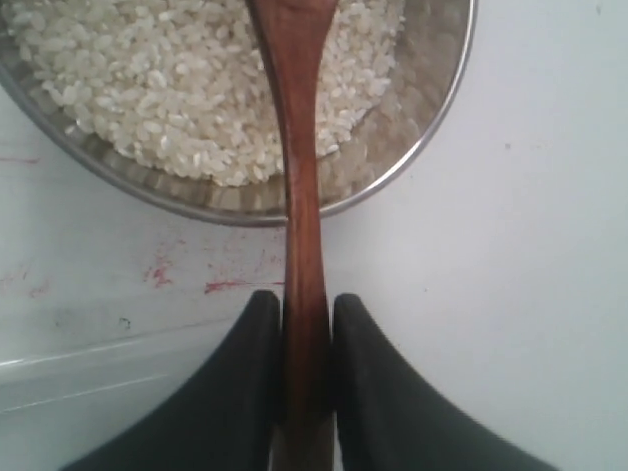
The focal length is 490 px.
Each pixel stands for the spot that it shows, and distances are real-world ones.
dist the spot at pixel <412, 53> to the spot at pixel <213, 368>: 140 mm.
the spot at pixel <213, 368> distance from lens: 83 mm.
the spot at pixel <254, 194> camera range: 152 mm.
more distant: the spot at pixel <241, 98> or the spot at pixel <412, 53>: The spot at pixel <412, 53>.
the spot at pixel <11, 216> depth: 165 mm.
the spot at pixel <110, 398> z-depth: 186 mm.
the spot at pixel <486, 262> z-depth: 277 mm.
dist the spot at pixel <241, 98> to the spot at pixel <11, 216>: 87 mm.
